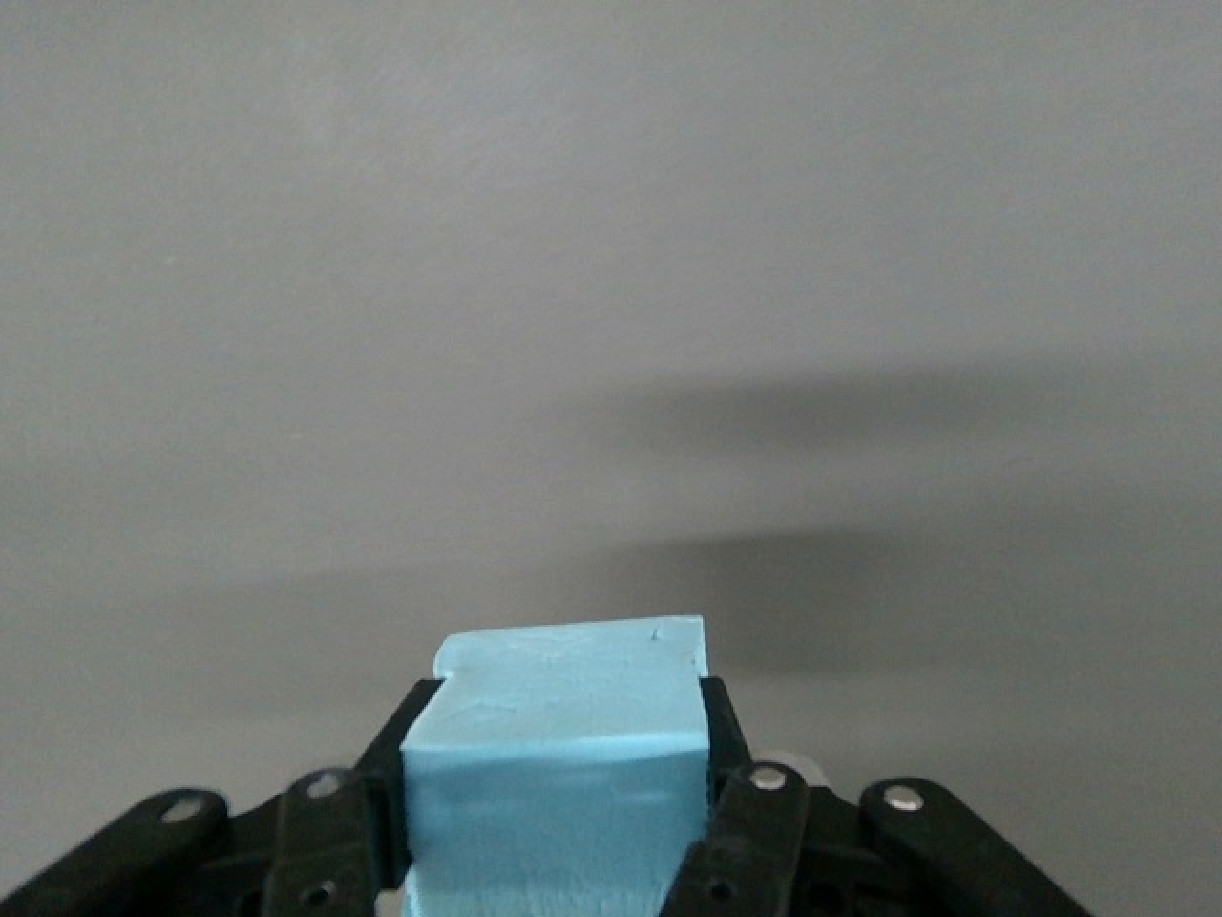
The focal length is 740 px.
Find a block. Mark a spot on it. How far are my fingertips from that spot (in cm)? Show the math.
Where the fingertips would meet: pixel (570, 746), depth ≈ 16.4 cm
Block: pixel (552, 736), depth ≈ 13.2 cm
Forward = object depth - fingertip depth = 13.2 - 16.4 = -3.2 cm
Right of the fingertips ≈ -0.1 cm
Down from the fingertips ≈ -1.4 cm
Straight-line distance = √(forward² + right² + down²) = √((-3.2)² + (-0.1)² + (-1.4)²) = 3.5 cm
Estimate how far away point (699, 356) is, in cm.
30.4
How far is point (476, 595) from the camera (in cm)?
33.8
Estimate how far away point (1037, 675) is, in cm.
33.7
